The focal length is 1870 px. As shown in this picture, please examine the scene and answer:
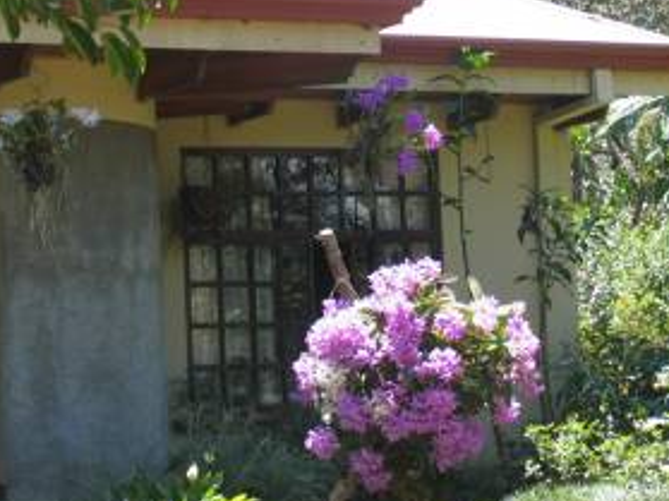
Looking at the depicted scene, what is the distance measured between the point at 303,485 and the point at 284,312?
8.18 feet

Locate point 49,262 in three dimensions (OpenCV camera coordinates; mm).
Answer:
(-1754, 73, 11467)

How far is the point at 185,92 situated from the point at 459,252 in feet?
9.49

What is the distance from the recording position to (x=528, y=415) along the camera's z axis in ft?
46.2

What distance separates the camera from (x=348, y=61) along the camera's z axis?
1174 centimetres

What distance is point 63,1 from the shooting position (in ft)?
13.0

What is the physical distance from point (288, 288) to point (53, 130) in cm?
294

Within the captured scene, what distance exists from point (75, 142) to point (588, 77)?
13.4 feet

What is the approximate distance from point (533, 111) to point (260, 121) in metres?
2.25

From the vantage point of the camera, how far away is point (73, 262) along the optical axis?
1153 cm

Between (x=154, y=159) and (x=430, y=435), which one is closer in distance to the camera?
(x=430, y=435)

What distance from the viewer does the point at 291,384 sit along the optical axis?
531 inches

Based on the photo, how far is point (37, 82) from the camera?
11.7 metres

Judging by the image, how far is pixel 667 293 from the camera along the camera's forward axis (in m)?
17.8

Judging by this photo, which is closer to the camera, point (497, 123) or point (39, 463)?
point (39, 463)

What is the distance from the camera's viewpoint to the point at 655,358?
45.4 feet

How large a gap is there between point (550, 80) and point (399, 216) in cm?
153

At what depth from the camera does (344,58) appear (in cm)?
1171

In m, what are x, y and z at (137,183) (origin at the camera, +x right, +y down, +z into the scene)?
(-1.25, -0.43, 11.86)

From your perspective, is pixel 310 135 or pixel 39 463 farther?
pixel 310 135

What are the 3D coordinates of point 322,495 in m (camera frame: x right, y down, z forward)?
(-0.07, 1.50, 11.59)
